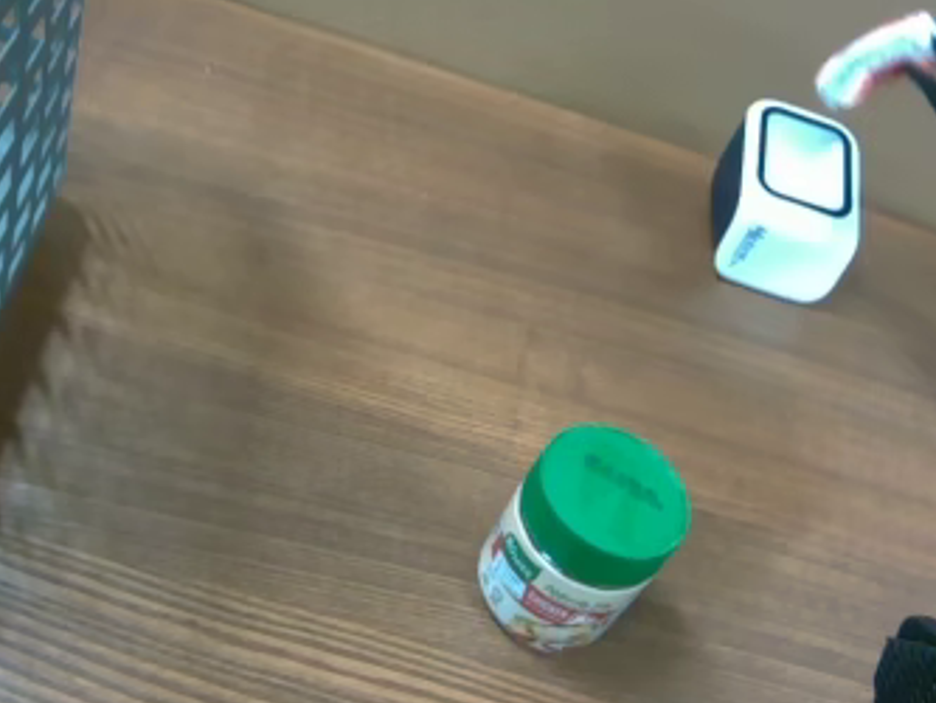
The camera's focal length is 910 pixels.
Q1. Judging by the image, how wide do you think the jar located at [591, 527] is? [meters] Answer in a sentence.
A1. The real-world width of the jar located at [591, 527] is close to 0.062 meters.

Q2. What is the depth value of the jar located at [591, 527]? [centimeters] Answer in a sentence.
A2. The jar located at [591, 527] appears at a camera distance of 35.5 centimeters.

